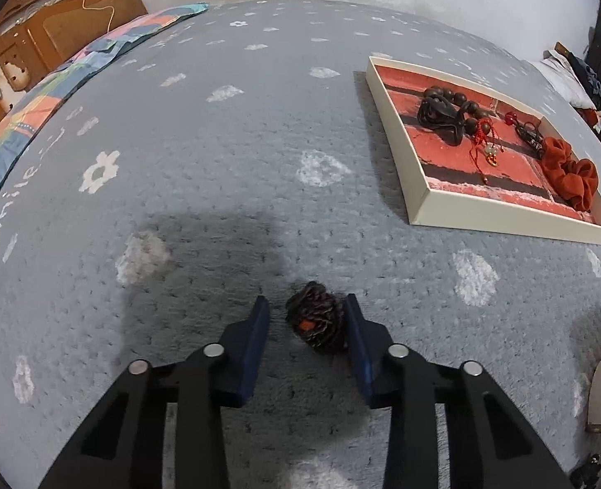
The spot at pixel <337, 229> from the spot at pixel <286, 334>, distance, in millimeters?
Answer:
roughly 68 mm
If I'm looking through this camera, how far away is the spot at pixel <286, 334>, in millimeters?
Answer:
roughly 118 mm
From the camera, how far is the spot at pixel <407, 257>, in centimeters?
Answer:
roughly 14.2 cm
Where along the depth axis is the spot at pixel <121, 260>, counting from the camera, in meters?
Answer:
roughly 0.135 m
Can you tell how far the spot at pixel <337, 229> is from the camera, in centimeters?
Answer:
roughly 15.1 cm
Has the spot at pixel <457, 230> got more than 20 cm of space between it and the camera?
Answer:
no
